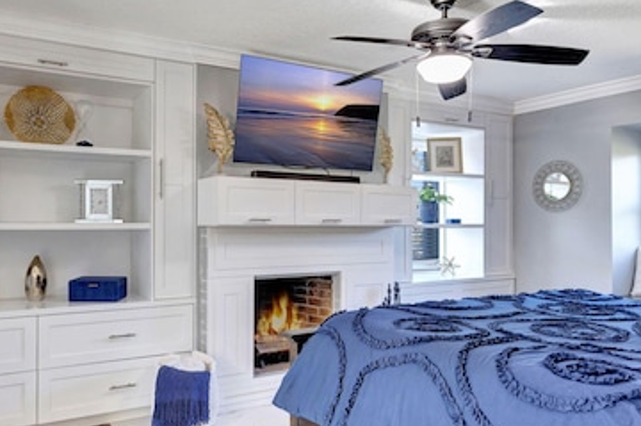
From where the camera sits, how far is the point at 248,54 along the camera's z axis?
386 cm

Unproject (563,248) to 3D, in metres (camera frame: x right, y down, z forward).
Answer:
(2.08, 0.31, 5.15)

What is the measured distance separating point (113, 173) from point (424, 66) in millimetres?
2187

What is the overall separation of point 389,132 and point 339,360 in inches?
105

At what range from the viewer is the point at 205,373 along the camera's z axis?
127 inches

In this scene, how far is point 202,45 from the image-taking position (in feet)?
12.1

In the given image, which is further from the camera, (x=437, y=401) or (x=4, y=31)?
(x=4, y=31)

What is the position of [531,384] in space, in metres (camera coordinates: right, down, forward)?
(0.59, 0.49, 1.68)

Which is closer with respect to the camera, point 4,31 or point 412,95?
point 4,31

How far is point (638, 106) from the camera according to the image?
470 centimetres

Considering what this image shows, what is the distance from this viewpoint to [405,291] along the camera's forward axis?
474 cm

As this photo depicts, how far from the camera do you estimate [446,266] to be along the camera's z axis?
5.42 metres

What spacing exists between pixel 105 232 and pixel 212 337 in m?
1.03

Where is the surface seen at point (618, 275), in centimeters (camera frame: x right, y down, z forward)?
(239, 51, 485)

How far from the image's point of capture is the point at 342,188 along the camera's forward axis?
3.99 meters

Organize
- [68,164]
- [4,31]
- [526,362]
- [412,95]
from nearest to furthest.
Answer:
[526,362] < [4,31] < [68,164] < [412,95]

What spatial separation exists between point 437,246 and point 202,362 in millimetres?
2795

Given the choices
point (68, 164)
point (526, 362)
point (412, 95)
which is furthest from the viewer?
point (412, 95)

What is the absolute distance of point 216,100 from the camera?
384 cm

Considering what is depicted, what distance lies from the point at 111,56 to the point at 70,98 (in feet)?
1.51

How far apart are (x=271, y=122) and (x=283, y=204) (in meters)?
0.59

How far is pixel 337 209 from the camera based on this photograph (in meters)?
3.97

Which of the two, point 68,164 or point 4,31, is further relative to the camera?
point 68,164
